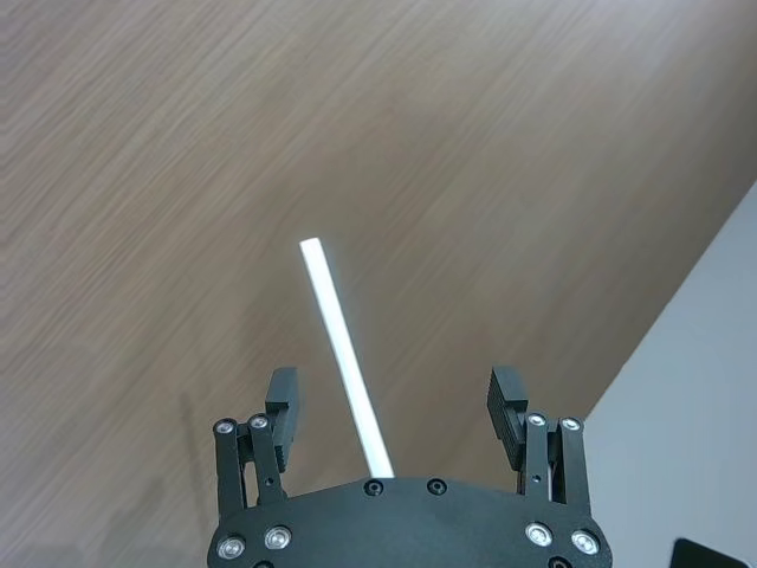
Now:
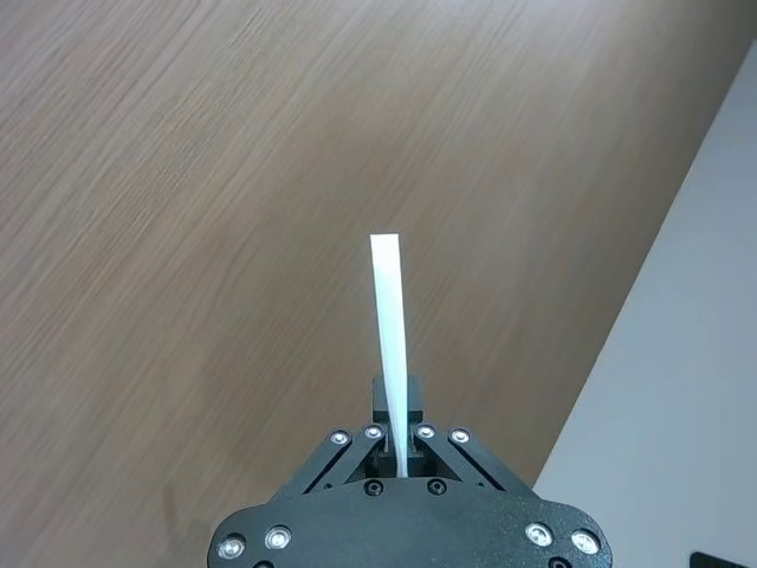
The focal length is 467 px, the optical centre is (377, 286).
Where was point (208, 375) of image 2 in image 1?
[252, 317]
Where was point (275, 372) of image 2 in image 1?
[311, 323]
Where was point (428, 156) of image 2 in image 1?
[482, 138]
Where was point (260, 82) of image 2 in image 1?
[330, 51]
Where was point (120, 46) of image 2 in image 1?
[209, 8]
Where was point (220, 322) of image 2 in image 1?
[268, 270]
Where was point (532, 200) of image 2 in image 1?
[582, 194]
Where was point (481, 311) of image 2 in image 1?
[516, 297]
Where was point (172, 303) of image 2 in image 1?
[227, 246]
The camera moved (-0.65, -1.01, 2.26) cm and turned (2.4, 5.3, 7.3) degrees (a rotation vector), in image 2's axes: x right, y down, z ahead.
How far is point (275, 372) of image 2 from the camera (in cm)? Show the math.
Match in image 1: (311, 323)
Lens distortion: small
With the camera's turn undone = (311, 323) rotated by (-2.4, -5.3, -7.3) degrees = (273, 355)
Parallax in y = 355 - 372 = -17 px
Pixels from centre = 355 - 286 = 69 px
Depth = (focal length * move down - pixels from centre * move ahead) / parallax = (467 * (-1.01) - 69 * 2.26) / (-17) = (-471.67 - 155.94) / (-17) = -627.61 / (-17) = 36.9 cm
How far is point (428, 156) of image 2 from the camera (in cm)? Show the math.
Match in image 1: (482, 138)
Lens distortion: small
With the camera's turn undone = (482, 138) rotated by (-2.4, -5.3, -7.3) degrees = (419, 152)
Parallax in x = 419 - 428 = -9 px, too small to triangulate
Estimated depth: about 41.4 cm
